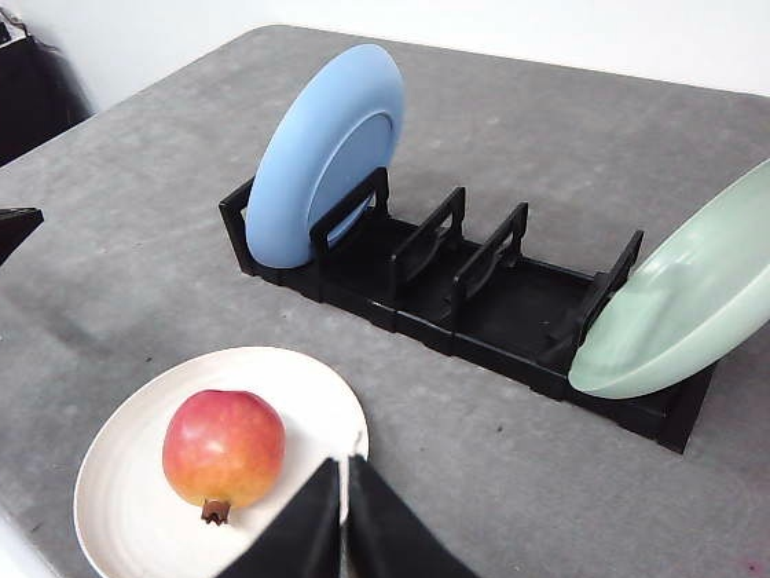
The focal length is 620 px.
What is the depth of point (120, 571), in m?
0.38
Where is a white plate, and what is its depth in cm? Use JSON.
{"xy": [147, 542], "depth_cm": 40.5}
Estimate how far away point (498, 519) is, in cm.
38.8
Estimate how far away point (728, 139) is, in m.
0.63
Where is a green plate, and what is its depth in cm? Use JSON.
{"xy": [697, 296], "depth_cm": 42.3}
